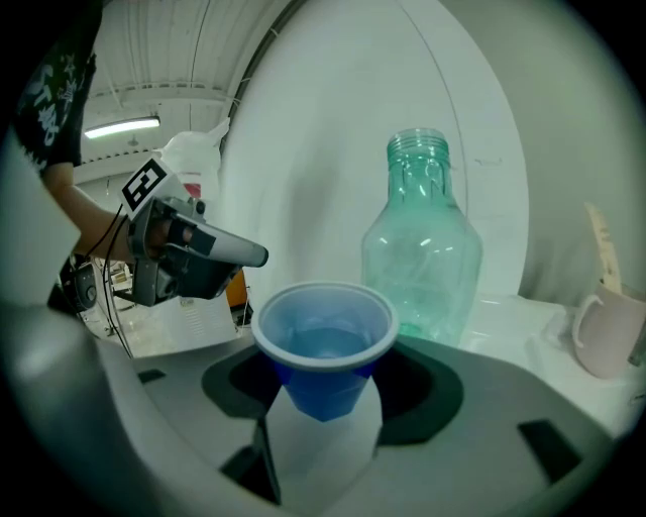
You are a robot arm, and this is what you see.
The photo places the spot at pixel (257, 228) at a depth of 892 mm.
The photo places the spot at pixel (334, 174) at a depth of 370 mm.
The photo places the spot at pixel (334, 347) at a depth of 102 mm.
The photo places the spot at pixel (457, 336) at a depth of 164 mm.
The photo places the spot at pixel (275, 245) at a depth of 719 mm.
The photo places the spot at pixel (244, 160) at a depth of 1043 mm.
The spot at pixel (253, 351) sits 61 mm from the camera.
Going straight from the spot at pixel (275, 245) to the spot at pixel (334, 347) covers 676 mm.
